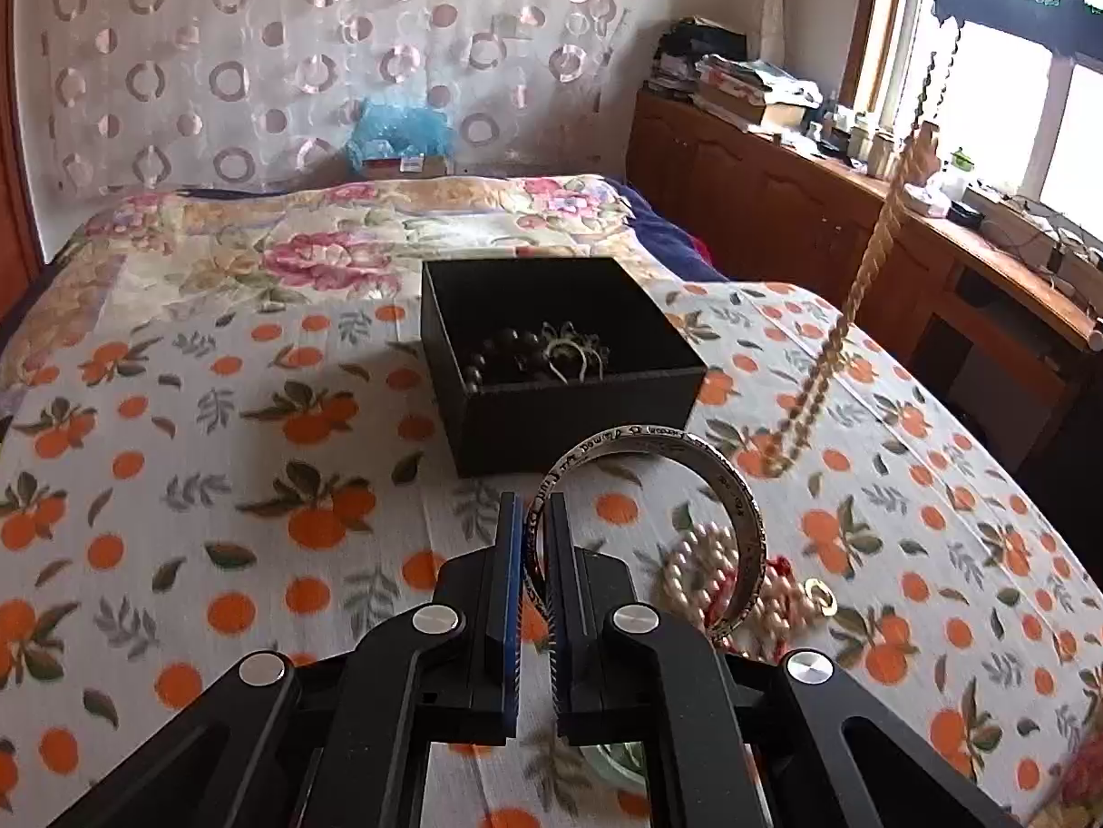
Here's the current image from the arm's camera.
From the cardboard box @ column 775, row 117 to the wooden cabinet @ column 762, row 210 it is 33.6 cm.
